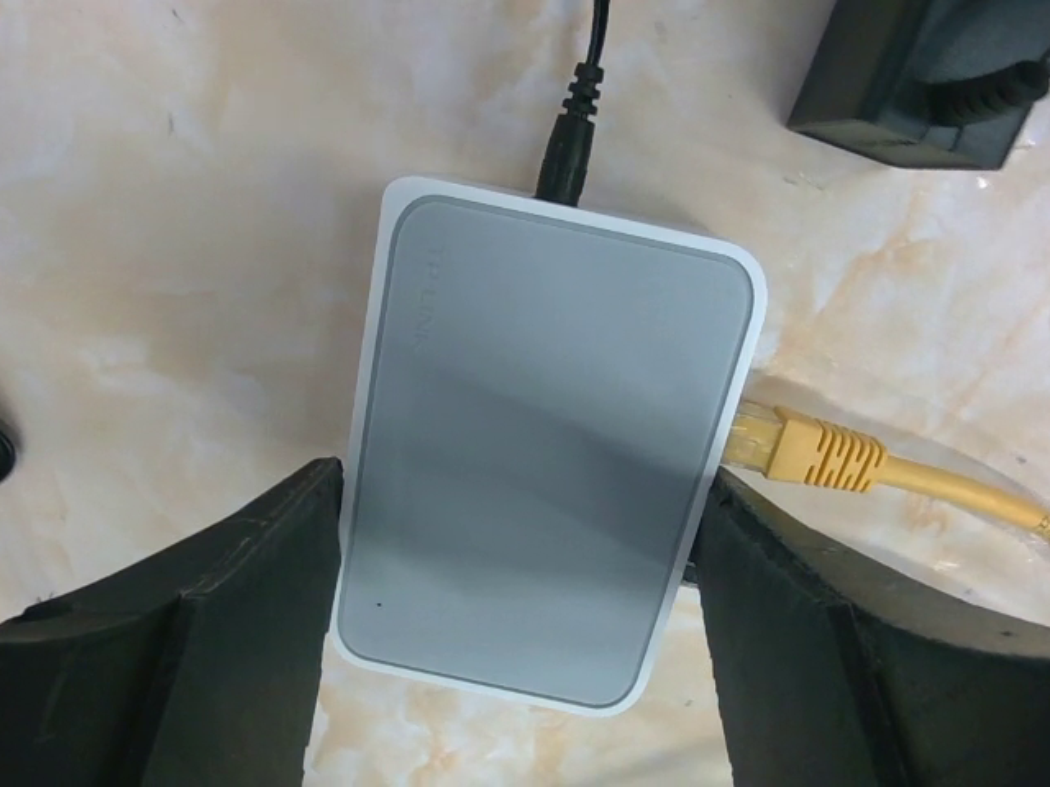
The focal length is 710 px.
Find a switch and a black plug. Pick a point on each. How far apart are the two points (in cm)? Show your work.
Switch: pixel (553, 443), depth ~ 13.2 cm
Black plug: pixel (571, 140), depth ~ 12.6 cm
Gap in the image plane ~ 5.5 cm
Depth gap = 13.2 - 12.6 = 0.6 cm
Straight-line distance = sqrt(gap in the image plane**2 + depth gap**2) = sqrt(5.5**2 + 0.6**2) = 5.5 cm
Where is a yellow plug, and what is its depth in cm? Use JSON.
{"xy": [801, 451], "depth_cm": 13.8}
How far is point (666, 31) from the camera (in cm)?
13.3
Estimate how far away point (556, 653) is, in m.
0.144
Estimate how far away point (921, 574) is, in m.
0.170
